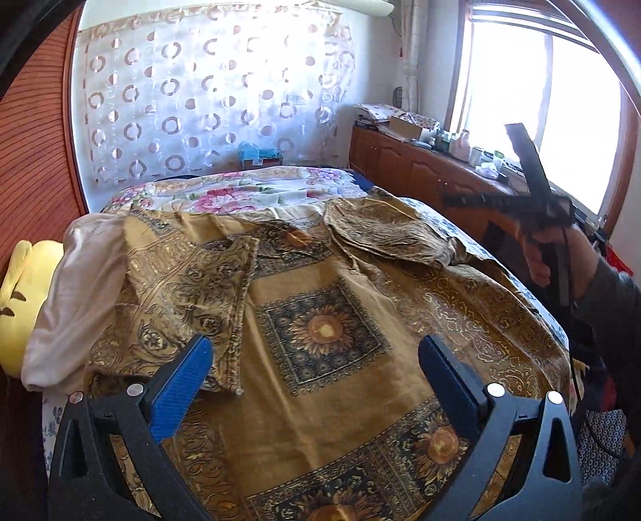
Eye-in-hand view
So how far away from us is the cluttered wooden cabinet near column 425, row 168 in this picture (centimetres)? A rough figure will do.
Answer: Close to 144 cm.
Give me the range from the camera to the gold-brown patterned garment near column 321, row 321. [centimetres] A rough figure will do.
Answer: I'd estimate 23 cm.
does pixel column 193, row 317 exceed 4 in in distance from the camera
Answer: Yes
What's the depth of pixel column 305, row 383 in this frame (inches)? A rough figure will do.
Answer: Roughly 7 in from the viewpoint.
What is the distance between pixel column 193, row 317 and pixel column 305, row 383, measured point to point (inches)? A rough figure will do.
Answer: They're about 5 in apart.
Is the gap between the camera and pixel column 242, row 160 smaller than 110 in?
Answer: Yes
